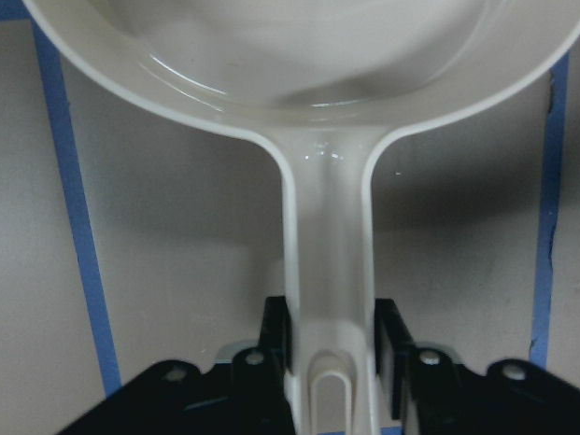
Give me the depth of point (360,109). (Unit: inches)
Estimated at 8.0 in.
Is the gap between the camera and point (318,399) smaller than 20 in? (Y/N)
Y
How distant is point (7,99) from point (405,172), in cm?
Close to 19.1 cm.
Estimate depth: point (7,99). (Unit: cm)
It's roughly 20.4 cm from the lens.
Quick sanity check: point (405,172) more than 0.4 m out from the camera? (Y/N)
N
